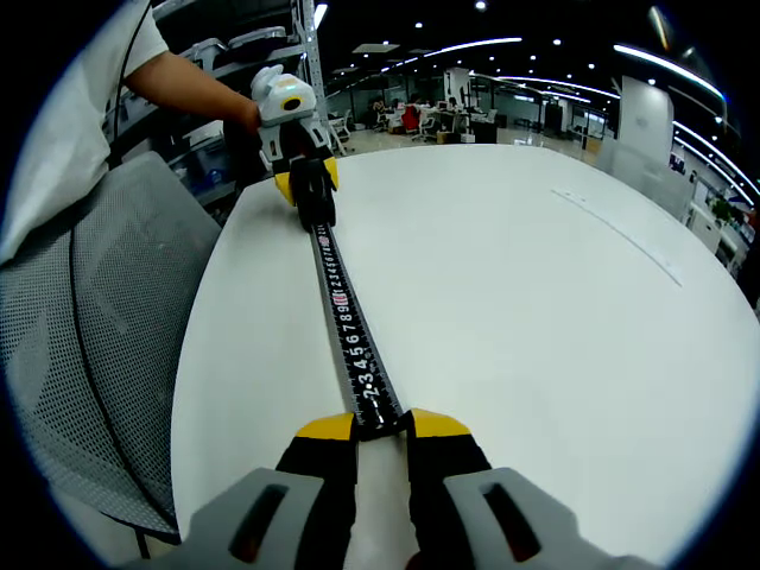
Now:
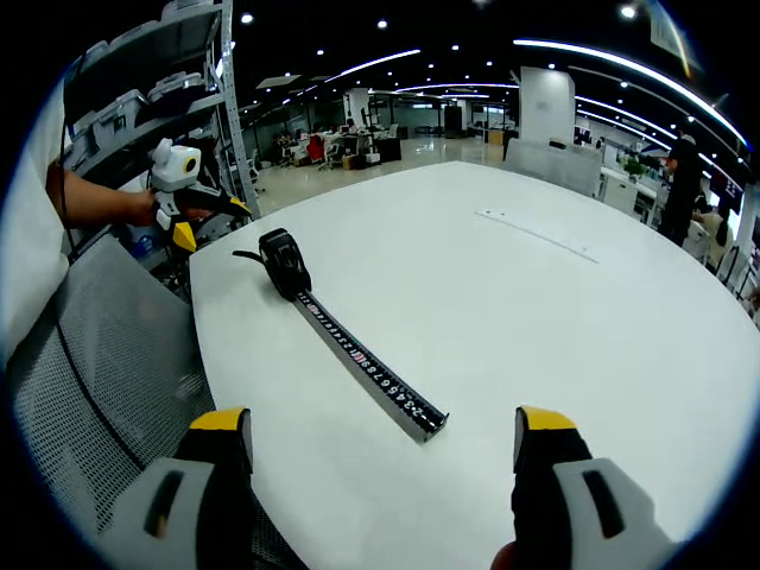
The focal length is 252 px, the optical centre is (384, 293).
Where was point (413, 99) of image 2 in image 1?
[515, 89]
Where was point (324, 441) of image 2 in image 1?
[256, 385]
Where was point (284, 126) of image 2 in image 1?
[381, 93]
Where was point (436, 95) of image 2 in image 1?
[538, 90]
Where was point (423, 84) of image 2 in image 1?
[525, 76]
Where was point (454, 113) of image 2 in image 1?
[554, 112]
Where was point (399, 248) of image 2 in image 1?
[452, 203]
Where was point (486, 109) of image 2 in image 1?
[587, 115]
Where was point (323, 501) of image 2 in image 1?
[219, 451]
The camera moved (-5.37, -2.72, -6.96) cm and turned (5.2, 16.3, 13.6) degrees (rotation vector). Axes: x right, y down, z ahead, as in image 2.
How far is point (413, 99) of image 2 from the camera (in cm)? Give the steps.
In image 1: (515, 89)
Lens distortion: too large to triangulate
Estimated depth ≈ 492.8 cm
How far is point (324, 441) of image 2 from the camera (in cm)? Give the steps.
In image 1: (256, 385)
Lens distortion: too large to triangulate
Estimated depth ≈ 17.9 cm
